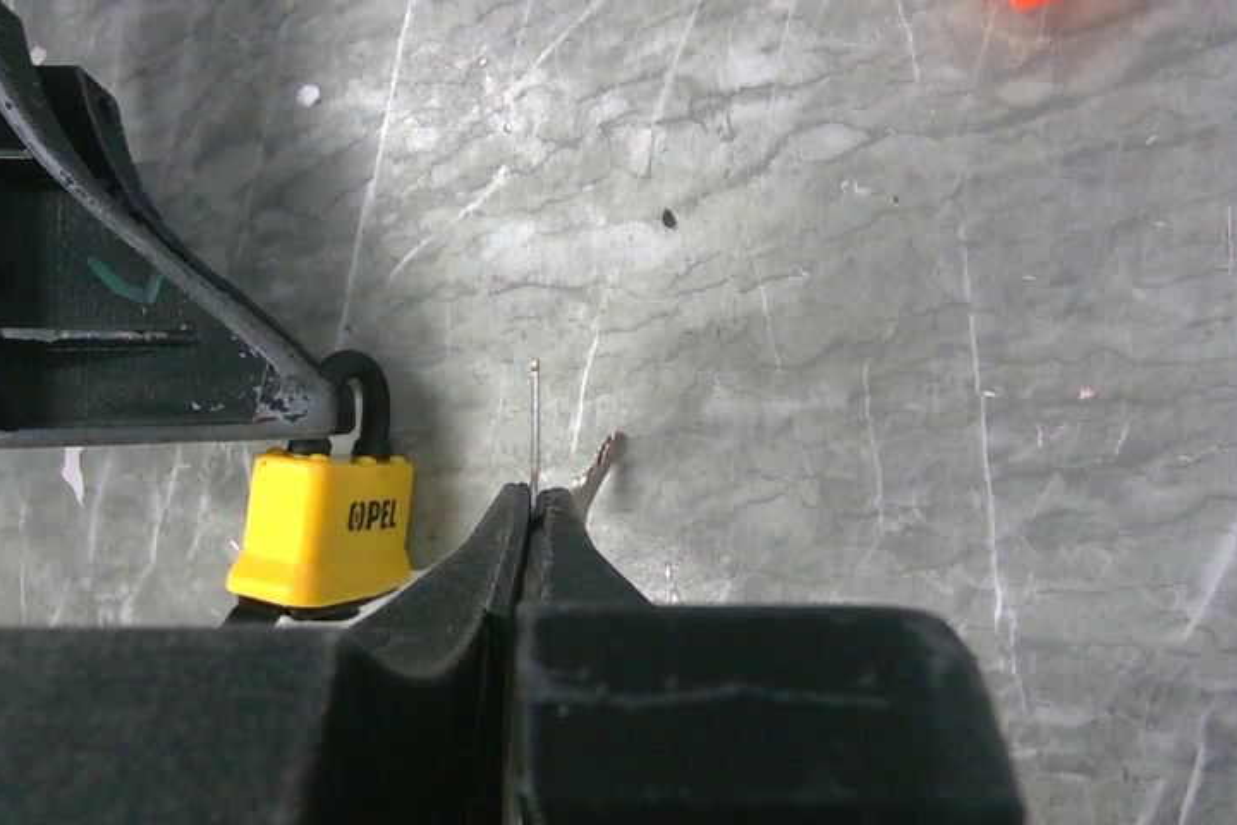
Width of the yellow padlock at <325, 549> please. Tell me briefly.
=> 1.6 inches, roughly.
